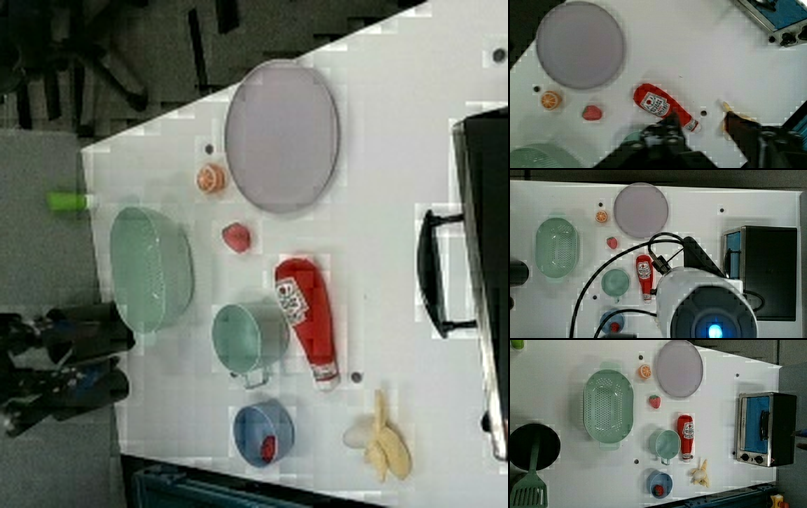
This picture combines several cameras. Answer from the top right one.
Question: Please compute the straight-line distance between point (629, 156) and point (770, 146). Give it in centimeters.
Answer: 7.4

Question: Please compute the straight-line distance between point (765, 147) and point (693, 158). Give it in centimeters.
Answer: 5.8

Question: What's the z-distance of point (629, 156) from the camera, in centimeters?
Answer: 9.6

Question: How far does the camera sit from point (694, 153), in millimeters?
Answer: 88

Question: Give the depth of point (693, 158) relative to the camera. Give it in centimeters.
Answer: 8.3

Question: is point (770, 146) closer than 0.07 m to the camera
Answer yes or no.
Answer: No

